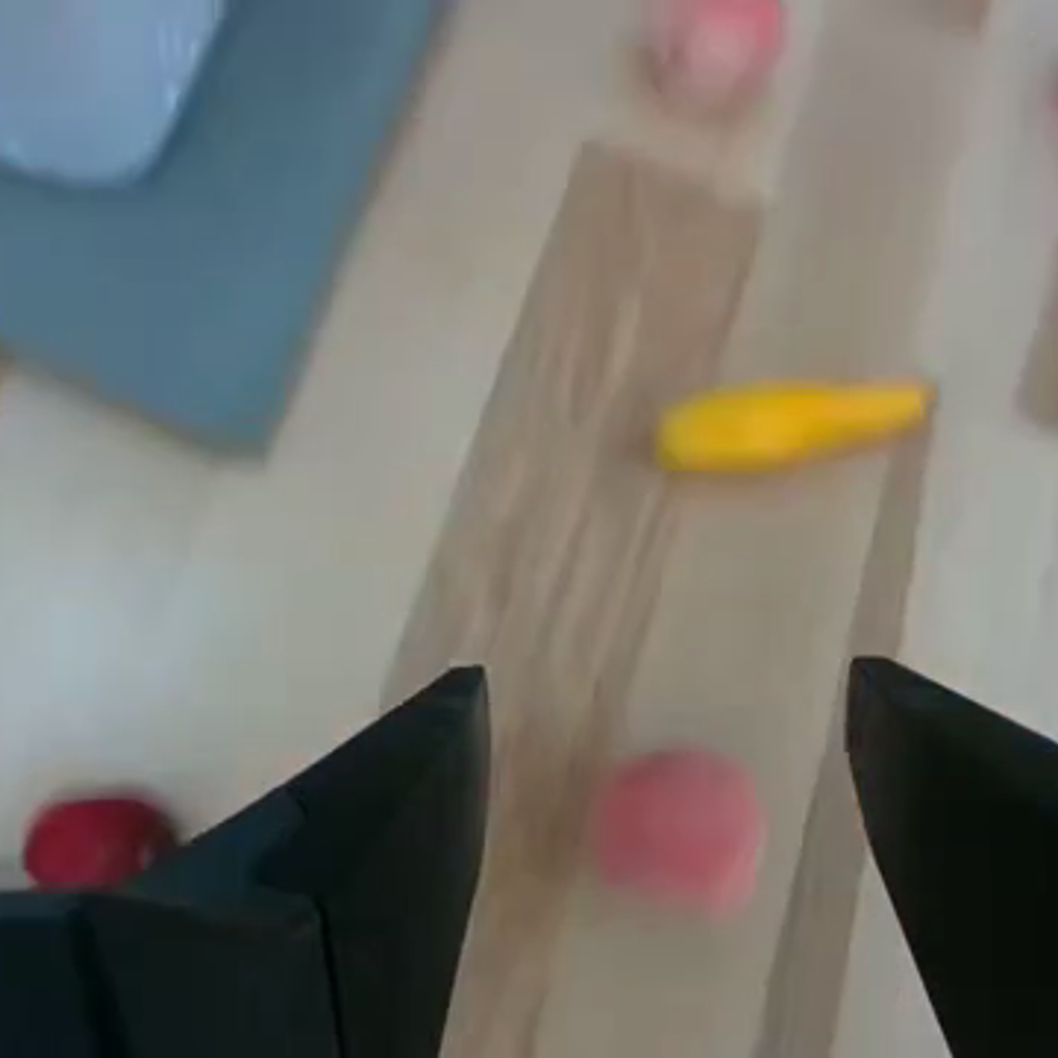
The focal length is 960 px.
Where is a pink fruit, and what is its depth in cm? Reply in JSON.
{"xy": [674, 824], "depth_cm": 17.4}
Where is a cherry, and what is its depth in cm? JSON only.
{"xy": [92, 839], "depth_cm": 15.7}
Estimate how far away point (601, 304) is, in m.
0.21
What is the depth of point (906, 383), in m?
0.22
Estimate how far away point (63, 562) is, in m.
0.18
